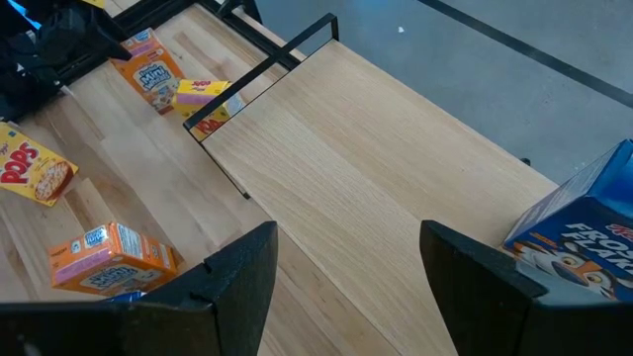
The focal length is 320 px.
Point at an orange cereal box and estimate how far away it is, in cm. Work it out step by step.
Location: (150, 70)
Opposite edges: (132, 86), (171, 57)
Size in pixels = √((171 - 132)² + (86 - 57)²) = 49 px
Physical size ≈ 7.3 cm
Depth = focal length · physical size / size in pixels = 320 · 7.3 / 49 = 47.7 cm
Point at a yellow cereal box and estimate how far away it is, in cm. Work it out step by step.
Location: (36, 172)
Opposite edges: (12, 190), (40, 144)
Size in pixels = √((40 - 12)² + (190 - 144)²) = 54 px
Physical size ≈ 7.1 cm
Depth = focal length · physical size / size in pixels = 320 · 7.1 / 54 = 42.1 cm
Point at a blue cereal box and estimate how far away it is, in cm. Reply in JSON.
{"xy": [570, 237], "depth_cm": 17.9}
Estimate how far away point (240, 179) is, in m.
0.32
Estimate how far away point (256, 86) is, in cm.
56.0
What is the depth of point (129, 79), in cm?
47.3
